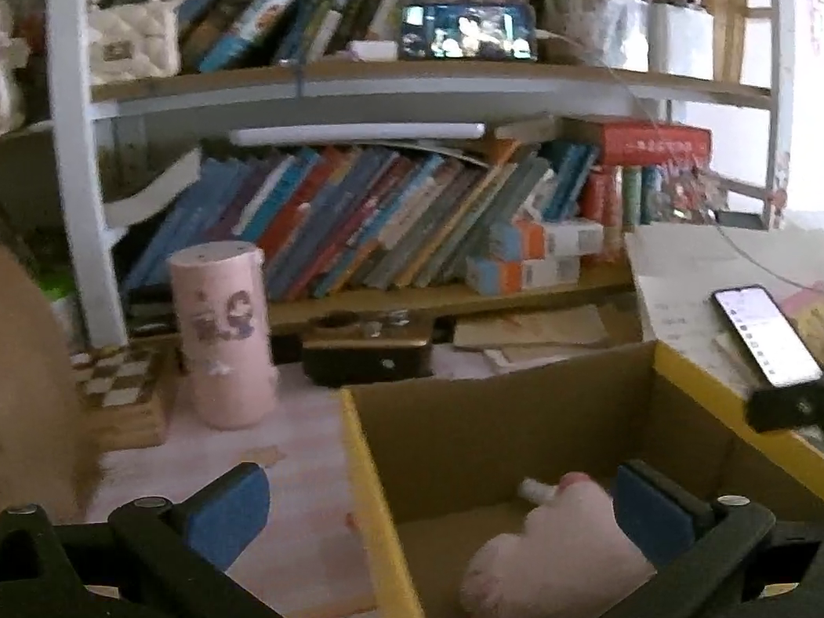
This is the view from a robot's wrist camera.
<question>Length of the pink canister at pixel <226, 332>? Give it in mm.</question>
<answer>It's 176mm long.</answer>
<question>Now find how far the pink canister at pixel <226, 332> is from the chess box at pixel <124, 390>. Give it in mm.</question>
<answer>125mm or so.</answer>
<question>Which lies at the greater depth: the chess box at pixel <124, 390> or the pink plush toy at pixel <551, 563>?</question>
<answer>The chess box is deeper.</answer>
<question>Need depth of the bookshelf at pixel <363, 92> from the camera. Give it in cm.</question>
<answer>The depth is 70.4cm.</answer>
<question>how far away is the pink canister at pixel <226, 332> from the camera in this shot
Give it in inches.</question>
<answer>It's about 19.5in away.</answer>
